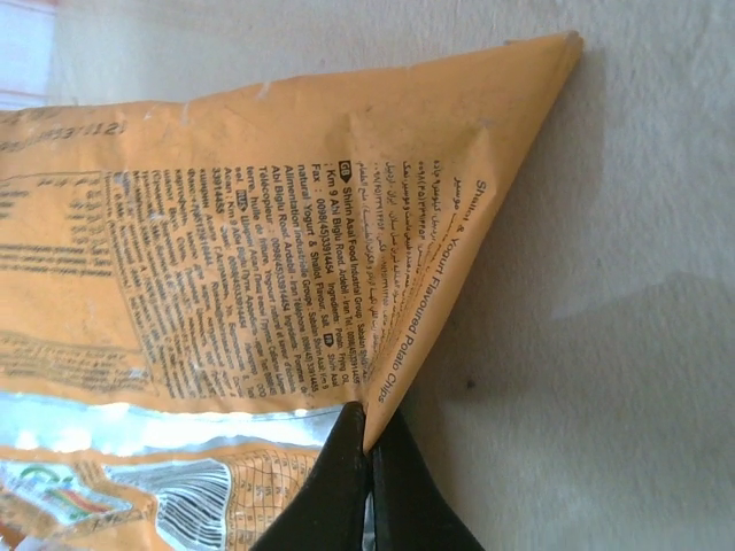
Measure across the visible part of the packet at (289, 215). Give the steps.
Physical size: about 6.8 cm
Edges: (271, 83), (317, 413)
Apparent size = sqrt((317 - 271)^2 + (413 - 83)^2) = 333 px
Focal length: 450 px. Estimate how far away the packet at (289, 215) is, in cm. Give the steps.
Distance = focal length * physical size / apparent size = 450 * 6.8 / 333 = 9.2 cm
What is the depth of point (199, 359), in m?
0.10
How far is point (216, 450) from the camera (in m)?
0.11
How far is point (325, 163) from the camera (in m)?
0.08
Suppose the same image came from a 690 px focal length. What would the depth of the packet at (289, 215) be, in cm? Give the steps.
Distance = focal length * physical size / apparent size = 690 * 6.8 / 333 = 14.1 cm
